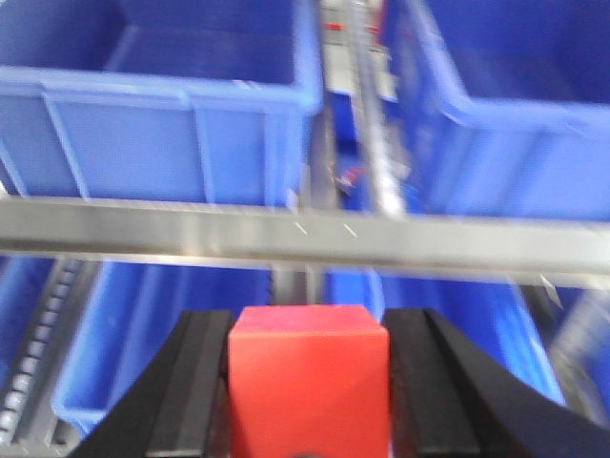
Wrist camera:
- Tell me the distance from the camera to the point at (32, 409). Measure in millimeters.
- 898mm
- For this photo, is the point at (83, 103) or the point at (158, 313) closer to the camera?
- the point at (83, 103)
- Could you work out the distance between the point at (34, 279) and the point at (83, 103) in millimeters?
- 710mm
- How far is the point at (158, 313) from the point at (219, 116) in millimeters?
- 703mm
- Is the gap between the camera and the point at (219, 116) smaller than 800mm?
- yep
